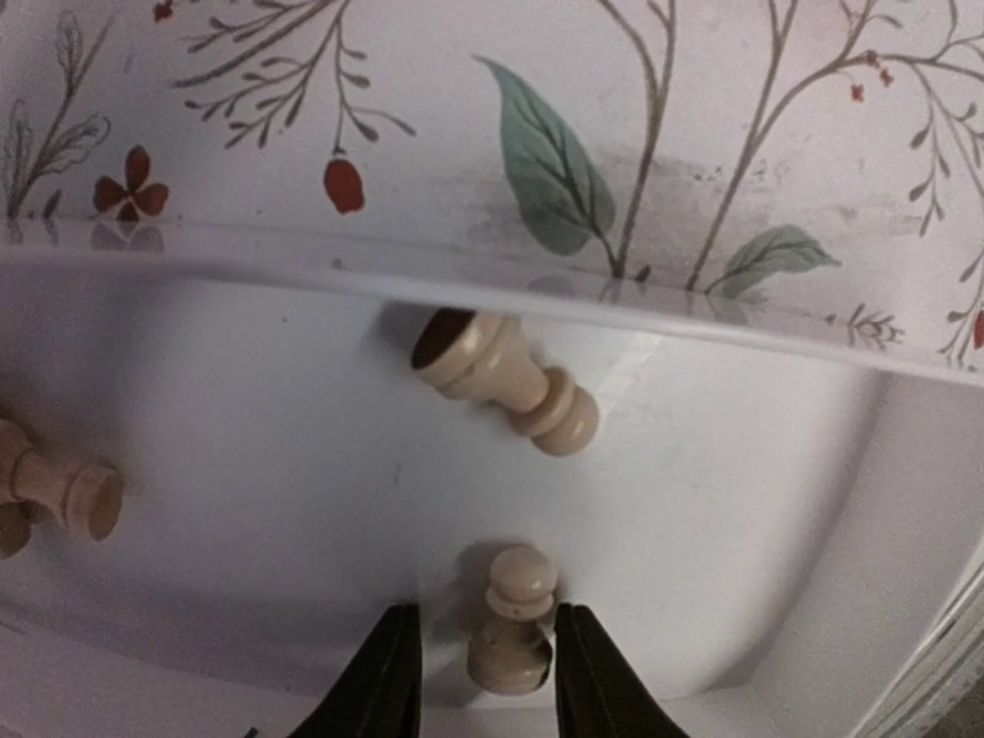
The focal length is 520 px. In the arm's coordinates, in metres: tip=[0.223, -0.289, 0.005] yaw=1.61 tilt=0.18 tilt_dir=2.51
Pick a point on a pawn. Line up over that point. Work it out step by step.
Pawn: at (469, 354)
Spot straight below the gripper: (489, 626)
Error right in the image ≈ -0.004 m
Error up in the image ≈ 0.058 m
Image right, in the arm's axes = (cos(yaw), sin(yaw)) = (cos(1.61), sin(1.61)) = (-0.039, 0.999)
Image up, in the arm's axes = (-sin(yaw), cos(yaw)) = (-0.999, -0.039)
Move = error right * image right + error up * image up = -0.004 * (-0.039, 0.999) + 0.058 * (-0.999, -0.039) = (-0.058, -0.006) m
Target = tip + move = (0.223, -0.289) + (-0.058, -0.006) = (0.165, -0.295) m
Distance to move = sqrt((-0.058)^2 + (-0.006)^2) = 0.058 m
Already lined up (within 0.02 m)? 0.058 >= 0.02, so no
